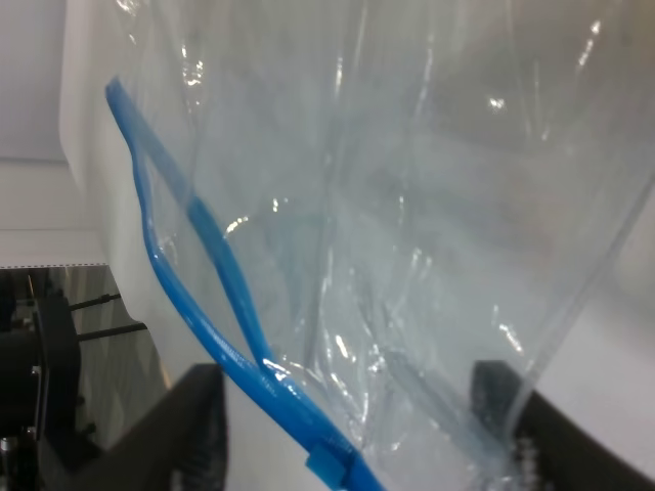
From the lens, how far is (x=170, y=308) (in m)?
0.451

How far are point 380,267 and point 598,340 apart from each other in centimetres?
9.4

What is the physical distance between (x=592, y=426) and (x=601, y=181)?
0.276 feet

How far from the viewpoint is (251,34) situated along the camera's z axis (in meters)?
0.334

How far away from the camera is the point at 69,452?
0.086 meters

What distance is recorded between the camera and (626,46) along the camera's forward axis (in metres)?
0.149

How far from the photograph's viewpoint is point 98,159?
63.3 cm

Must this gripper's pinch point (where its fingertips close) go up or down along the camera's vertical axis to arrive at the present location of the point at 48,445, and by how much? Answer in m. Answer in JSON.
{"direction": "down", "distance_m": 0.139}

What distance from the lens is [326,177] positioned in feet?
0.869

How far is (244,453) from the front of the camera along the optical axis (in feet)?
1.158

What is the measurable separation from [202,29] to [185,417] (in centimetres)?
33.8

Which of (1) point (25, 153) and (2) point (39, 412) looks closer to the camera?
(2) point (39, 412)

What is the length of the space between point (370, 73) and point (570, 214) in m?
0.107

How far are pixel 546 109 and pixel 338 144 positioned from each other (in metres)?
0.103

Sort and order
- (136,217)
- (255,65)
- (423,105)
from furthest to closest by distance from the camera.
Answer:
1. (136,217)
2. (255,65)
3. (423,105)

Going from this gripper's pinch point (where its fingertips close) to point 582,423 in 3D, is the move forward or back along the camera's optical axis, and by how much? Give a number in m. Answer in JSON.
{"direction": "back", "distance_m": 0.028}

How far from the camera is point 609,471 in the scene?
0.086 meters

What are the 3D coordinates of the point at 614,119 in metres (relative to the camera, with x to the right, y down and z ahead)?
(0.071, -0.032, 0.153)

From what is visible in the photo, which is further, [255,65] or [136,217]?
[136,217]

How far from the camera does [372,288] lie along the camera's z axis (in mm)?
241

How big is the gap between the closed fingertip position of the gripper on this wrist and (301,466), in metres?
0.192

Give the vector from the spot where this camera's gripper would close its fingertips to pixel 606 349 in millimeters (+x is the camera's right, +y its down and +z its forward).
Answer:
(65, -6, 36)

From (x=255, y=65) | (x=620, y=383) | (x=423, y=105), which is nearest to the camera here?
(x=620, y=383)

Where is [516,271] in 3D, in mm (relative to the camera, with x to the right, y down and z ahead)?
(56, 7, 182)

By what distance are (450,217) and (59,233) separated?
33.30 inches

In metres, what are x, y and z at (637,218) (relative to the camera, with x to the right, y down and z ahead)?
(0.074, -0.007, 0.149)

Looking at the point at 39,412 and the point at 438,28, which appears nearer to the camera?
the point at 438,28
